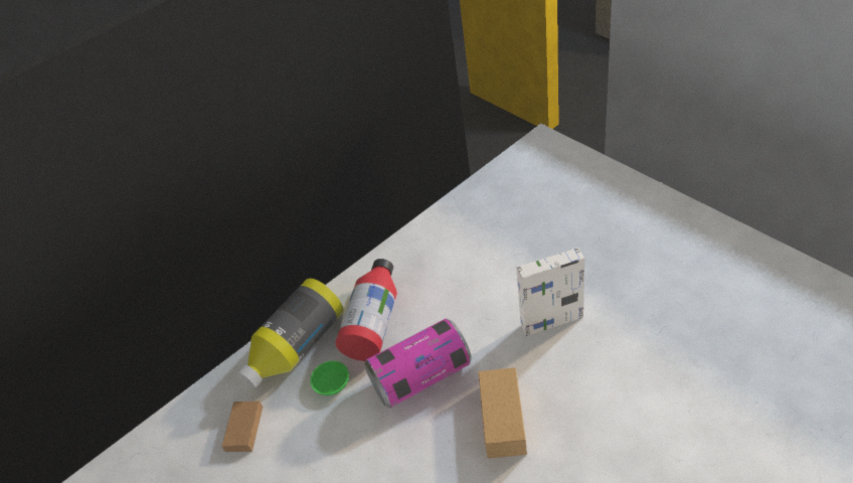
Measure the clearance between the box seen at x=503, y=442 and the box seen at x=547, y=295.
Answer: roughly 72 millimetres
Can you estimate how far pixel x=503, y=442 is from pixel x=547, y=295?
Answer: roughly 193 millimetres
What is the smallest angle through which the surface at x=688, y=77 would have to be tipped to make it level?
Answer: roughly 90°
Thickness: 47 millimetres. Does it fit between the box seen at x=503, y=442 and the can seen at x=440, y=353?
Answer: no
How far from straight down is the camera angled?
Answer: roughly 44°
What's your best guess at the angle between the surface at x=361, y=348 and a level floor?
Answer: roughly 90°
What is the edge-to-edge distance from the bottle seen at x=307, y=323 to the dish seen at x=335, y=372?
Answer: roughly 24 millimetres
